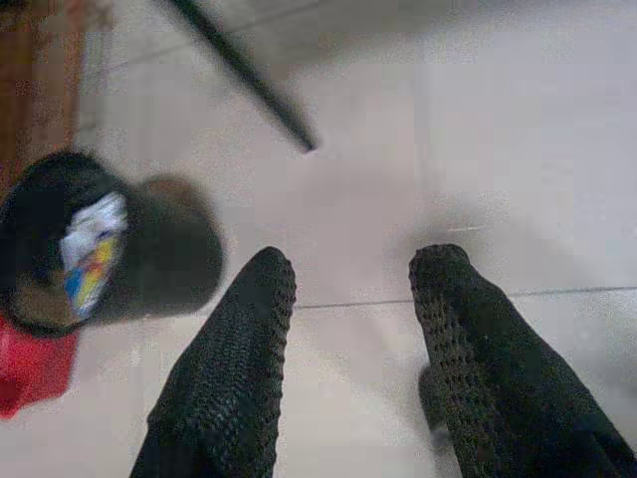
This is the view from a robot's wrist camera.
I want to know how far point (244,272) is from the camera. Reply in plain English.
From the viewpoint of this photo, point (244,272) is 0.089 metres away.

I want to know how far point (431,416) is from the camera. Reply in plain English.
From the viewpoint of this photo, point (431,416) is 0.562 metres away.

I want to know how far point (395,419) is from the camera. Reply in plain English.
From the viewpoint of this photo, point (395,419) is 0.588 metres away.

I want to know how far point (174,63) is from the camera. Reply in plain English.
From the viewpoint of this photo, point (174,63) is 0.842 metres away.

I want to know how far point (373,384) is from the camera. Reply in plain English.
From the viewpoint of this photo, point (373,384) is 0.605 metres away.

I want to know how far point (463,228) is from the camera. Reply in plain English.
From the viewpoint of this photo, point (463,228) is 0.599 metres away.

